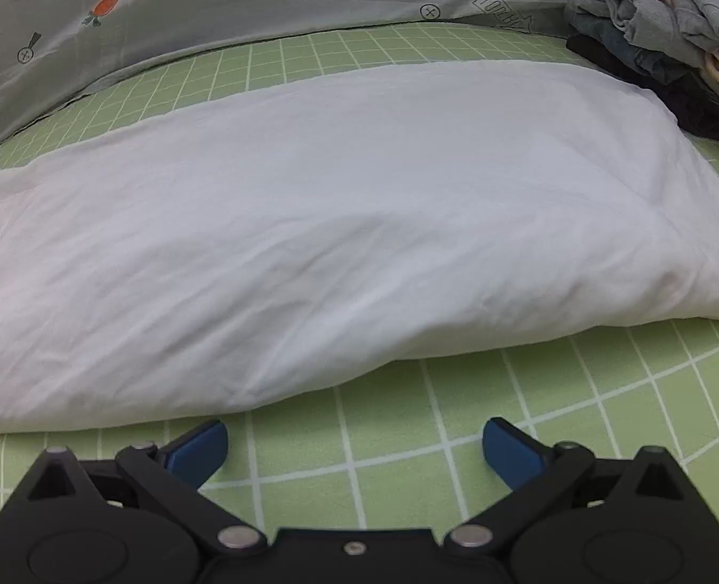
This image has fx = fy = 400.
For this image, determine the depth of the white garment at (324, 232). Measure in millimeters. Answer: 150
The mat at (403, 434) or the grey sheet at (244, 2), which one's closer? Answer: mat
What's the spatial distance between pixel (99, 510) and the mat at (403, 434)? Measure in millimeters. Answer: 118
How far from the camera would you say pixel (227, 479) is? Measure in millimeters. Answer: 137
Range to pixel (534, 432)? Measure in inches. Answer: 5.7
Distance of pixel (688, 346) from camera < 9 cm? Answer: No.
